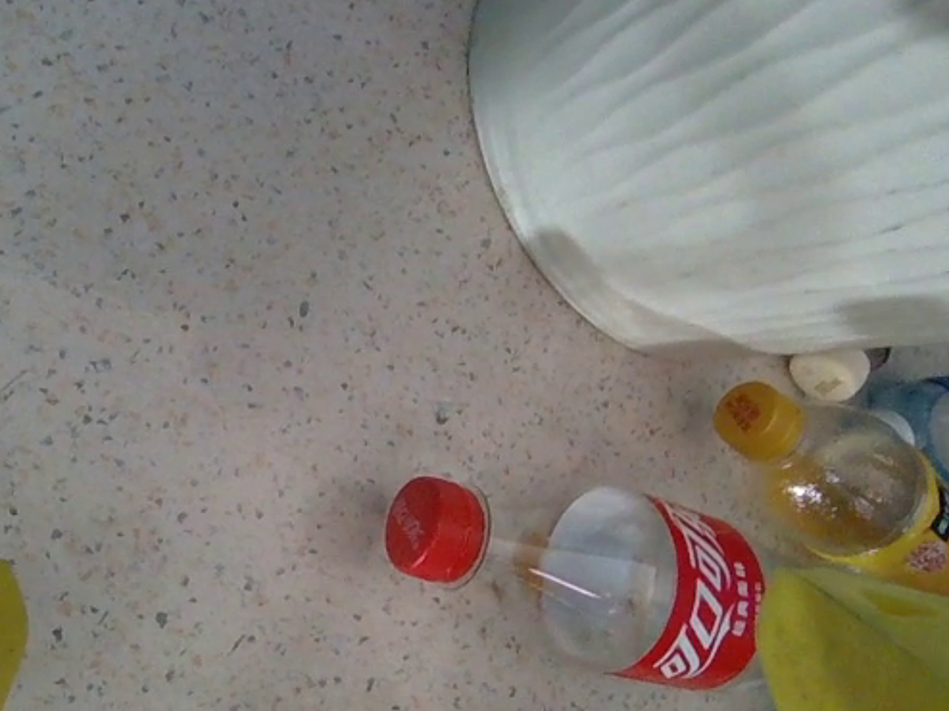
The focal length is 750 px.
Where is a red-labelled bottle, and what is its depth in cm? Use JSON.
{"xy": [644, 587], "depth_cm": 23.6}
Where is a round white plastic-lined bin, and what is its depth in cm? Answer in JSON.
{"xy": [734, 60], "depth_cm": 20.2}
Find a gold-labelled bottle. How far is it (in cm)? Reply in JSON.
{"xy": [859, 496], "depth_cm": 30.3}
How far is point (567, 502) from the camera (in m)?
0.295
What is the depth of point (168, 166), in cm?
24.0
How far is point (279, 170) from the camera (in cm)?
25.9
